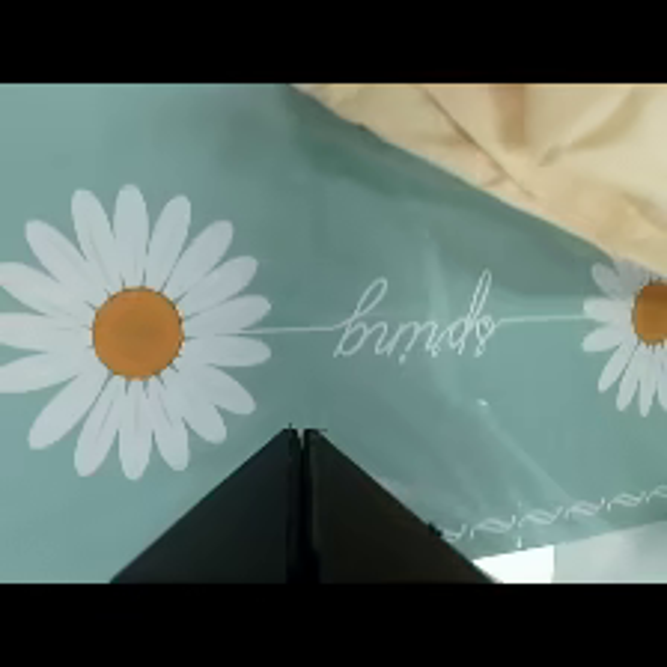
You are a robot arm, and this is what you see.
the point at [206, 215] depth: 30.9 cm
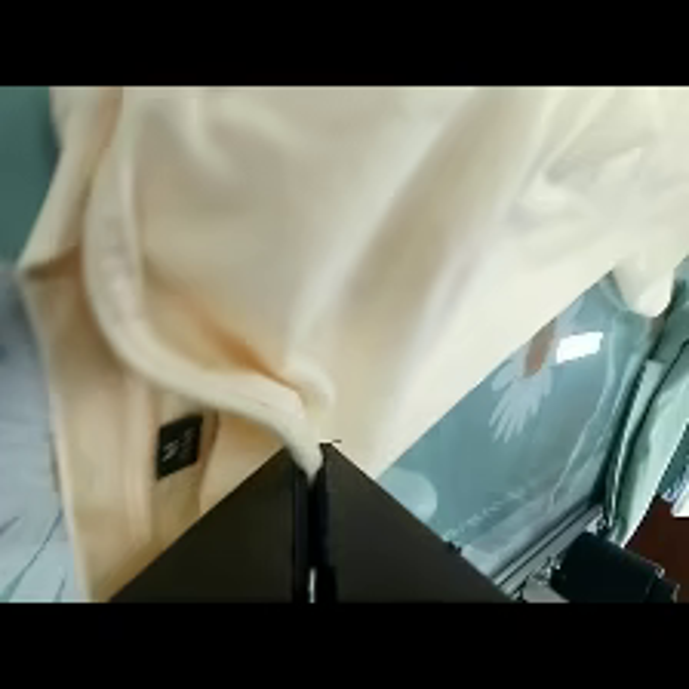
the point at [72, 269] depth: 16.8 cm
